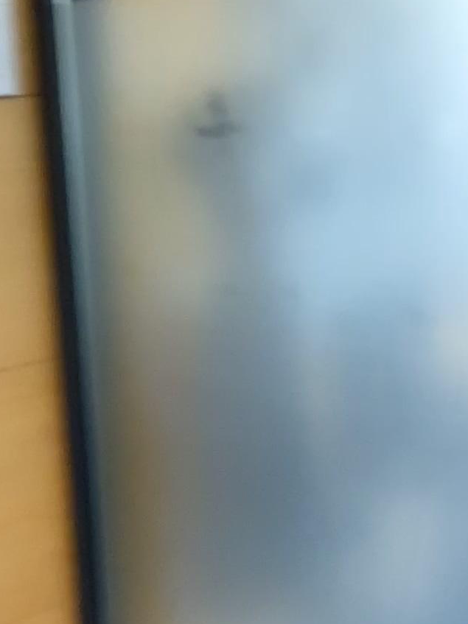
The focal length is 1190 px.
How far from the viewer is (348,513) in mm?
1832

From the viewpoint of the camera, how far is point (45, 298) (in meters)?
2.22

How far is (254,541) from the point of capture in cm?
202

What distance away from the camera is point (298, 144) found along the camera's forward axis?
5.82ft

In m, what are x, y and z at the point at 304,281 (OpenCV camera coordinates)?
(0.11, -0.05, 1.82)

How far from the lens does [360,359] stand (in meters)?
1.76

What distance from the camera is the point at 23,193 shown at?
215 cm

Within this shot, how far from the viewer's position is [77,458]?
2.30 meters

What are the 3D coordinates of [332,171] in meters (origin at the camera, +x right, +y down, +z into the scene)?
(0.14, -0.20, 1.73)

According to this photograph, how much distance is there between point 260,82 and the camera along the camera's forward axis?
1811 mm

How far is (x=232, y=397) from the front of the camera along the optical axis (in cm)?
200
